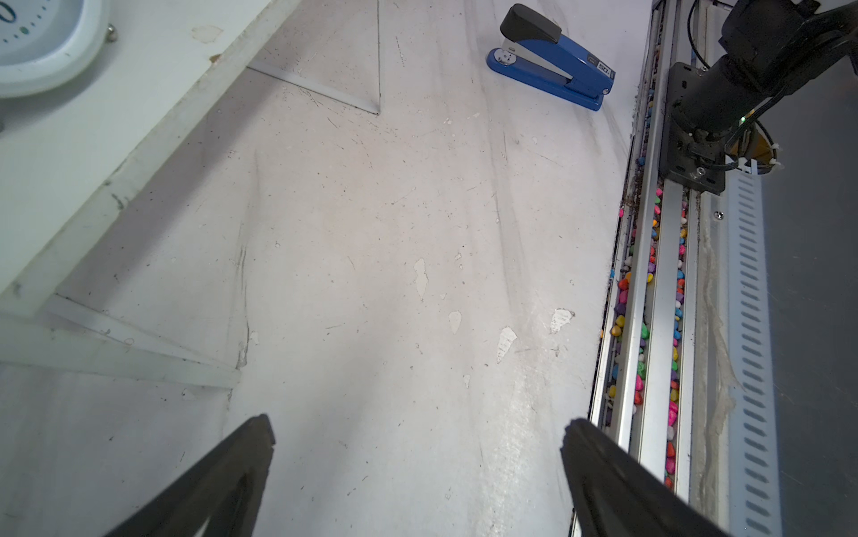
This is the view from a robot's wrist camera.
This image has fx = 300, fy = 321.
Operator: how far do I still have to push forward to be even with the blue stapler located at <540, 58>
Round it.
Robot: Only counting the approach direction, the blue stapler located at <540, 58> is forward of the fingertip plane by 37 cm.
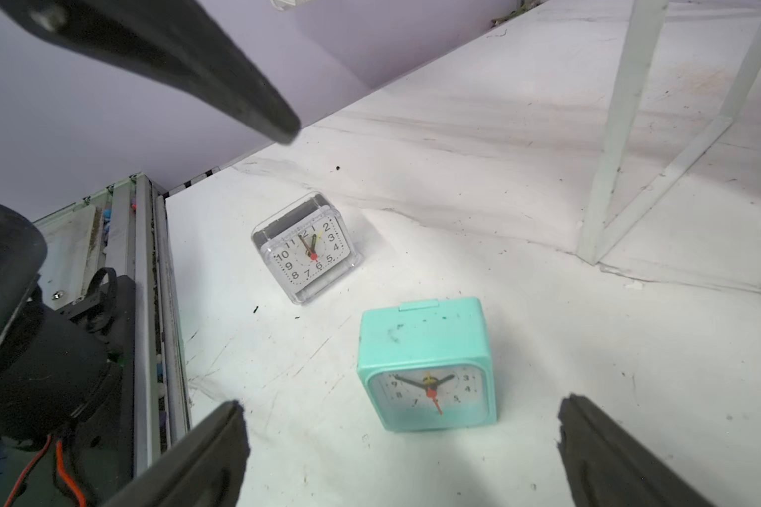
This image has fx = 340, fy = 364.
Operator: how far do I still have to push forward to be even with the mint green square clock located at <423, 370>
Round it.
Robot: Only counting the approach direction, the mint green square clock located at <423, 370> is forward of the fingertip plane by 4 cm.
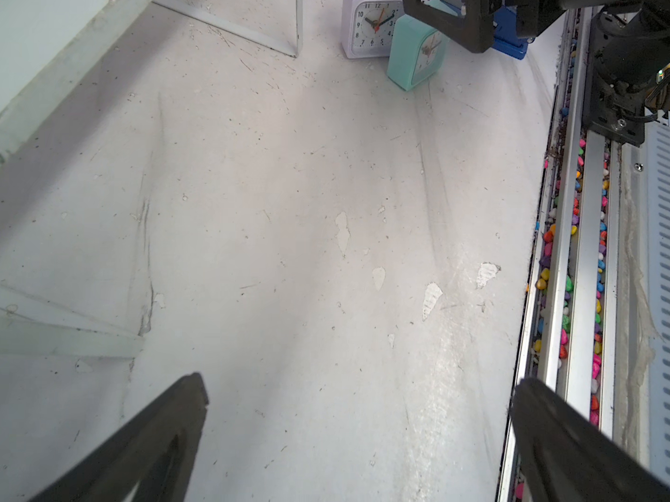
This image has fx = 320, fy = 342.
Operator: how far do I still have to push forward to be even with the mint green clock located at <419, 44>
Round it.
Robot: Only counting the approach direction, the mint green clock located at <419, 44> is forward of the fingertip plane by 27 cm.
